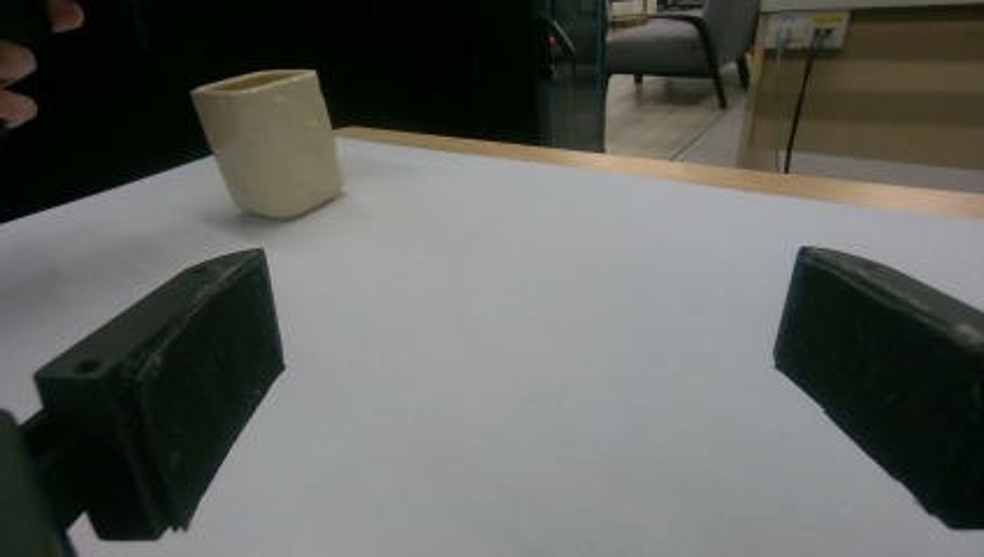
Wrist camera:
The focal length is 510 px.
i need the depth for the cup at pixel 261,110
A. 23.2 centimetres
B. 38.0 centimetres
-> B
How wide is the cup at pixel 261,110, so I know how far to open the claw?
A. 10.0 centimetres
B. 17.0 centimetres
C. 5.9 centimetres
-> A
